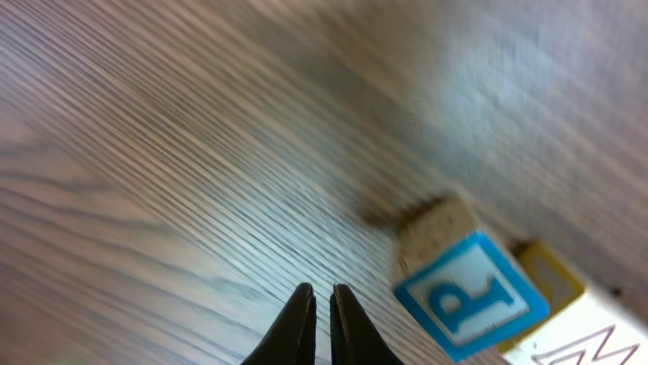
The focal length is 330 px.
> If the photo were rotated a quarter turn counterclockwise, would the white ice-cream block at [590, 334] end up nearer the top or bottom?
top
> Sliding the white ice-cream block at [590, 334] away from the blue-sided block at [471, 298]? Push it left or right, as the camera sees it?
right
